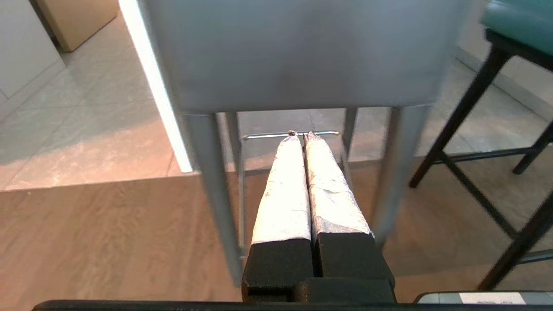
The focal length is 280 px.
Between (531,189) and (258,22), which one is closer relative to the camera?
(258,22)

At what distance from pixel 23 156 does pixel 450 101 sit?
196.0 cm

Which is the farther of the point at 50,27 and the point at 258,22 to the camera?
the point at 50,27

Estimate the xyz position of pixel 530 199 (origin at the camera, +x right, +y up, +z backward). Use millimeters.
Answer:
(837, -129, -927)

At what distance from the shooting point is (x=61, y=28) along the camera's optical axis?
76.77 inches

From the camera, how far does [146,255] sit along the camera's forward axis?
0.830 meters

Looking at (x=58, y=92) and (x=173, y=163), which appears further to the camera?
(x=58, y=92)

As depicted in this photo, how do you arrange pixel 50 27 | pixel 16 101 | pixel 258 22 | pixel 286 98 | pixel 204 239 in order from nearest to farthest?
pixel 258 22 < pixel 286 98 < pixel 204 239 < pixel 16 101 < pixel 50 27

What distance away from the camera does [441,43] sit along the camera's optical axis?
341 mm

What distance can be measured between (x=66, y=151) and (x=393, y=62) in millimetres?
1361

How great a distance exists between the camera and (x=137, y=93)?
155.7 cm

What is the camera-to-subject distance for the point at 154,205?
965mm

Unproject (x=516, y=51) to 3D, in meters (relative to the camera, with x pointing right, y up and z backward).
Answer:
(0.458, 0.213, -0.538)

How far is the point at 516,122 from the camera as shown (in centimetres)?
121.8

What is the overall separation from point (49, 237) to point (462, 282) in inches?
49.03

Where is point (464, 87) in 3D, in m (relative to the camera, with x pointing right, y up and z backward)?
(0.955, 0.382, -1.436)

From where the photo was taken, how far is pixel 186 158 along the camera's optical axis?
1037mm

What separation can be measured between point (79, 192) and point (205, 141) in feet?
2.832

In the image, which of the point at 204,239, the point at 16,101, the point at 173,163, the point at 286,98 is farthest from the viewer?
the point at 16,101

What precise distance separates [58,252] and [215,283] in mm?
518

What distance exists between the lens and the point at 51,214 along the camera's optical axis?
0.952 metres

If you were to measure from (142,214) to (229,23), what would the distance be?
81.5 cm

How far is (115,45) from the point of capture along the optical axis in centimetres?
211.7
